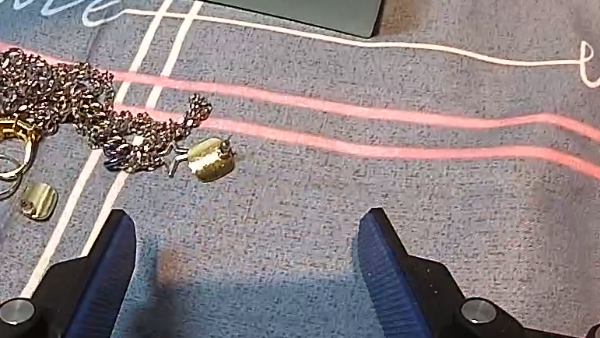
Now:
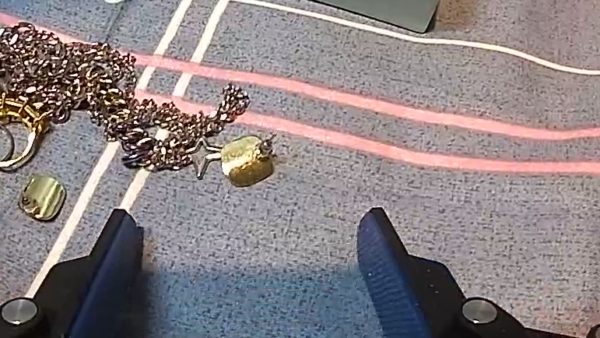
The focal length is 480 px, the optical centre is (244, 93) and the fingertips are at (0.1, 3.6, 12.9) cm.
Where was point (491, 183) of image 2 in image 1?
[429, 169]
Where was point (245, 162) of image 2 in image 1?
[209, 161]
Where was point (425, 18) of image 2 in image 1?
[369, 24]
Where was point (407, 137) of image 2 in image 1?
[353, 132]
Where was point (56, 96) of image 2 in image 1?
[45, 112]
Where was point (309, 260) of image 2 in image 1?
[266, 242]
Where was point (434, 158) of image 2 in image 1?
[377, 149]
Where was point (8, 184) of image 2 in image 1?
[7, 190]
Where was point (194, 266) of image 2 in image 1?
[168, 252]
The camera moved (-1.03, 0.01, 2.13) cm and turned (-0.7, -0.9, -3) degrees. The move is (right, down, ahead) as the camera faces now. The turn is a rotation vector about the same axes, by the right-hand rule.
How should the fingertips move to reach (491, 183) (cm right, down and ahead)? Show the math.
In image 1: (429, 169)
Lens distortion: too large to triangulate
Depth by eye ≈ 12.2 cm
Right of the camera ≈ 7.0 cm
Down from the camera ≈ 2.6 cm
Offset = (right, down, depth) − fingertips = (7.0, 2.6, 12.2) − (0.1, 3.6, 12.9) = (6.9, -1.0, -0.7) cm
Would the fingertips close on that exact spot? no
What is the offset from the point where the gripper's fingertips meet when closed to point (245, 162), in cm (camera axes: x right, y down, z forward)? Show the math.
In image 1: (209, 161)
Lens distortion: small
With the camera's turn undone = (209, 161) rotated by (0.7, 0.9, 3) degrees = (213, 153)
Parallax in x = 213 − 245 = -32 px
Pixels from centre = 213 − 244 = -31 px
Depth = (focal length × move right − pixels from centre × move ahead) ÷ parallax = (480 × (-1.03) − (-31) × 2.13) ÷ (-32) = (-494.4 − (-66.03)) ÷ (-32) = -428.37 ÷ (-32) = 13.4 cm
Right of the camera = (x − centre x) × depth ÷ focal length = (245 − 244) × 13.4 ÷ 480 = 0.0 cm
Down from the camera = (y − centre y) × depth ÷ focal length = (162 − 93) × 13.4 ÷ 480 = 1.9 cm
Offset = (right, down, depth) − fingertips = (0.0, 1.9, 13.4) − (0.1, 3.6, 12.9) = (-0.1, -1.7, 0.5) cm
Would the fingertips close on that exact spot? maybe
